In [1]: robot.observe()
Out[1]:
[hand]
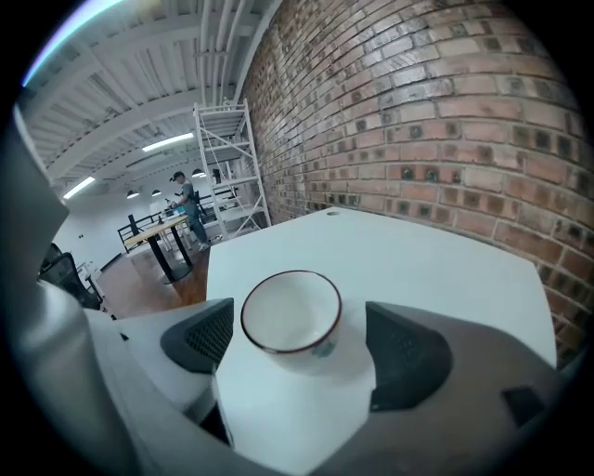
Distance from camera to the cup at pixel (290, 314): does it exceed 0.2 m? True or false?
False
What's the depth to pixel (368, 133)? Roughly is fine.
0.42 m
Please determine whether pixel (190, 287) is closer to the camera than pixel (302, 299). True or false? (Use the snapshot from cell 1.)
False
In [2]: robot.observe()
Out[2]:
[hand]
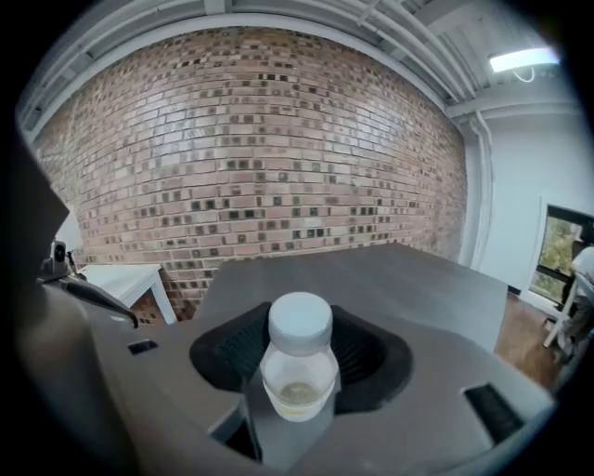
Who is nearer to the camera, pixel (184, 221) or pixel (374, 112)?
Pixel (184, 221)
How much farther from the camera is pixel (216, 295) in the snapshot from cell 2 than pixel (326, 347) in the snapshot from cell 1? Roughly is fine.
0.33 m
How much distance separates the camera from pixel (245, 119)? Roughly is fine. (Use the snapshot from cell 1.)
1.37 m
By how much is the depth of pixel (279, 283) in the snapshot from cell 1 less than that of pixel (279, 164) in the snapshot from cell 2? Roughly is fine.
0.52 m
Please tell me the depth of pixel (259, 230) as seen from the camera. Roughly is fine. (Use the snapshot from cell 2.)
0.70 m
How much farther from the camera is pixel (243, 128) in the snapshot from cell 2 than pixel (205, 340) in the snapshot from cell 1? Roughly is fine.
0.52 m
